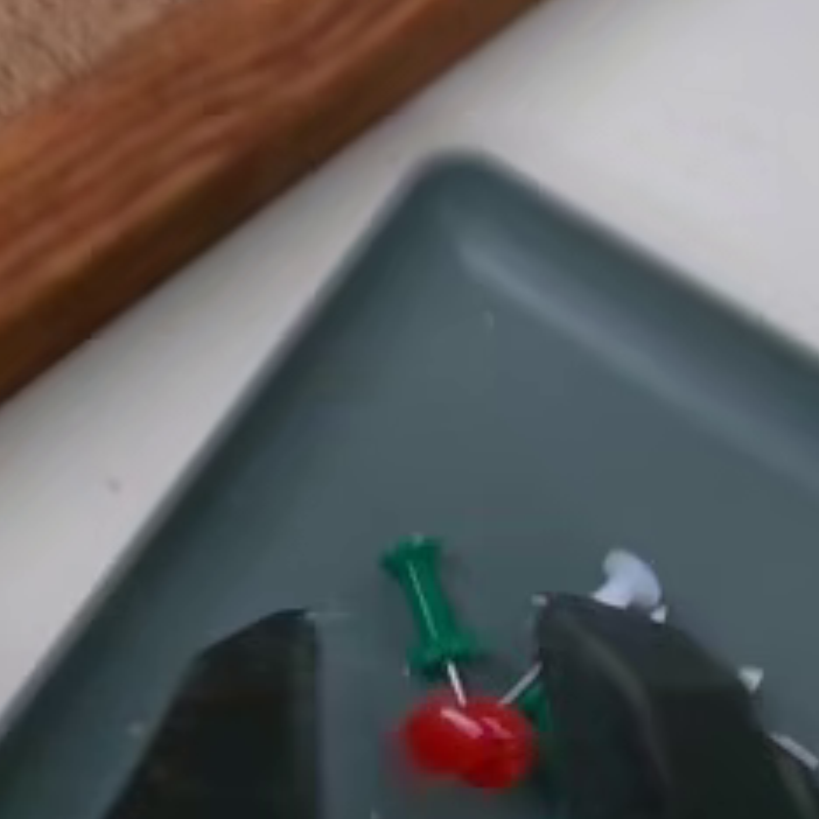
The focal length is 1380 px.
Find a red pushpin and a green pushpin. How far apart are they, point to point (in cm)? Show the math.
Red pushpin: pixel (474, 743), depth ≈ 13.7 cm
Green pushpin: pixel (442, 645), depth ≈ 14.0 cm
Difference in the image plane ≈ 1.0 cm
Depth difference = 14.0 - 13.7 = 0.3 cm
Distance = sqrt(difference in the image plane^2 + depth difference^2) = sqrt(1.0^2 + 0.3^2) = 1.0 cm
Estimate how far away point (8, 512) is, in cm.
14.2
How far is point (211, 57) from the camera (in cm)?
15.2
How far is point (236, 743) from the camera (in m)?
0.08
